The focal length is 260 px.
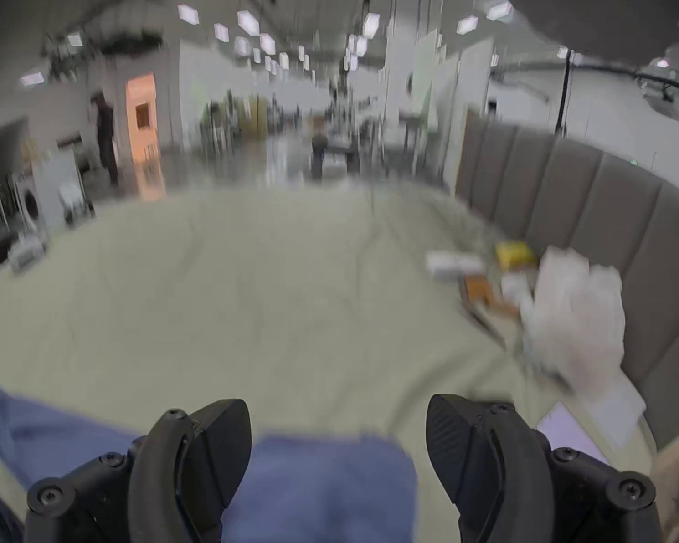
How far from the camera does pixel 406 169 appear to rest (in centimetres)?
380.2

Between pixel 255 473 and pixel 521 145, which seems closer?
pixel 255 473

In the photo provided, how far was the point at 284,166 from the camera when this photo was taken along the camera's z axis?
11.853 feet

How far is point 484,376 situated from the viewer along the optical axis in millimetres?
314

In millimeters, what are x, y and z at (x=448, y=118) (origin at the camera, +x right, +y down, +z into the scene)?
(1427, -2048, 2865)

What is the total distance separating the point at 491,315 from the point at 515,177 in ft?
1.566

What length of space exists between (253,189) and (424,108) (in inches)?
129.66

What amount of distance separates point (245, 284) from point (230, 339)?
5.29 inches

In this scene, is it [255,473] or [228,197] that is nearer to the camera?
[255,473]

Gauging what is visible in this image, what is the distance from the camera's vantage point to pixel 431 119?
10.094 ft

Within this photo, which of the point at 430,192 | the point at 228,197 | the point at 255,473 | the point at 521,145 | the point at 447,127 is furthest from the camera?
the point at 447,127

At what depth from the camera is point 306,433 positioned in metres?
0.250

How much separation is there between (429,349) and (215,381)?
30.3cm

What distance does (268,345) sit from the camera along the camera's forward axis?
0.350 meters

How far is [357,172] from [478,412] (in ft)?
11.964

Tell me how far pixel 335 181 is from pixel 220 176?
168.1cm

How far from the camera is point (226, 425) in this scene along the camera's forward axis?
85 millimetres

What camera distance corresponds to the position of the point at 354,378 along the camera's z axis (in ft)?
1.032

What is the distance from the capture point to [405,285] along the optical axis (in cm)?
48.2

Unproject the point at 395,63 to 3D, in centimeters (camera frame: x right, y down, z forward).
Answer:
(116.1, -443.1, 428.5)

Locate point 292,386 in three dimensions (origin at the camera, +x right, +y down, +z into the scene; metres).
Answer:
(-0.060, 0.143, 0.300)

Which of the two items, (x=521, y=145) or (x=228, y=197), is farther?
(x=228, y=197)

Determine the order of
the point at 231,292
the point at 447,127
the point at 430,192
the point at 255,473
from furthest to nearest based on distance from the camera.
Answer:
the point at 447,127 > the point at 430,192 > the point at 231,292 > the point at 255,473
